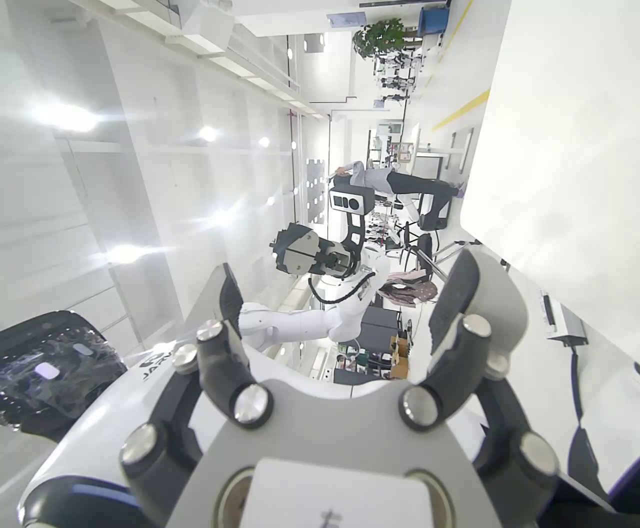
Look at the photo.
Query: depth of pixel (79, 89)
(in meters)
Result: Depth: 2.709 meters.
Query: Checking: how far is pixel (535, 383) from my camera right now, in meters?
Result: 1.183 meters, roughly.
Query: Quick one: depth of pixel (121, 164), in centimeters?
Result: I'd say 310.6 centimeters.
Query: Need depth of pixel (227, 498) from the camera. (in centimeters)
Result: It's roughly 5.0 centimeters from the lens.
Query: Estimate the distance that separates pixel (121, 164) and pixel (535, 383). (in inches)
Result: Roughly 192.3 inches in a straight line.
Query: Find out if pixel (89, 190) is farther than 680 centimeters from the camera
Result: no
